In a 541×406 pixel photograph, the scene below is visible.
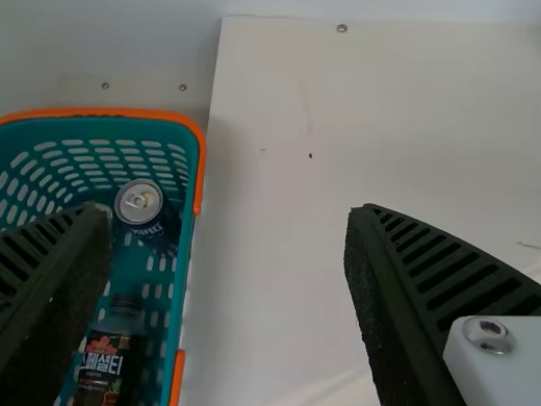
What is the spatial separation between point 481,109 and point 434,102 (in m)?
0.058

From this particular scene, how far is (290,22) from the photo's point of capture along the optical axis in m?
0.559

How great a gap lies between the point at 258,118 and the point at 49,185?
301 millimetres

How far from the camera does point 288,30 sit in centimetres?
55.4

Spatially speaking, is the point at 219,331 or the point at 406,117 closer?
the point at 219,331

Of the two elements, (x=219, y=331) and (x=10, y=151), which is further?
(x=10, y=151)

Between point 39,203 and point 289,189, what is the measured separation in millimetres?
335

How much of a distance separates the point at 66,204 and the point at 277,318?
1.188 feet

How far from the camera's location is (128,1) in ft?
1.789

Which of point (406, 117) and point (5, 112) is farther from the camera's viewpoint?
point (5, 112)

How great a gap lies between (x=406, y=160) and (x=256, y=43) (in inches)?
10.05

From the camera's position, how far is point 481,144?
1.616 feet

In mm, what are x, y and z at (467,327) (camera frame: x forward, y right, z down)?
(70, 33, 21)

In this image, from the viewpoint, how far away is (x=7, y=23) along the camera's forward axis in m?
0.565

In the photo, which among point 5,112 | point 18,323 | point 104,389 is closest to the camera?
point 18,323

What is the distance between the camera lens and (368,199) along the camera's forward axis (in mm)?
468

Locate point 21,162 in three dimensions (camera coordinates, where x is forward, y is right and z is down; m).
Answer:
(0.487, -0.309, -0.049)

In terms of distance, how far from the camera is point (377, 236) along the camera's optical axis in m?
0.105

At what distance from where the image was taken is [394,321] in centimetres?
8.1

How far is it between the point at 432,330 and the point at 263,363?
0.359 metres

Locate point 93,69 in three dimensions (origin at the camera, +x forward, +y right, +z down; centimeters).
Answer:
(68.6, -31.1, -23.5)

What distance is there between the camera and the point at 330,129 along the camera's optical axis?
500 mm

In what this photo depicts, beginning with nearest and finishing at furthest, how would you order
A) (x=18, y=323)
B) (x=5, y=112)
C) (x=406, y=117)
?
(x=18, y=323) < (x=406, y=117) < (x=5, y=112)
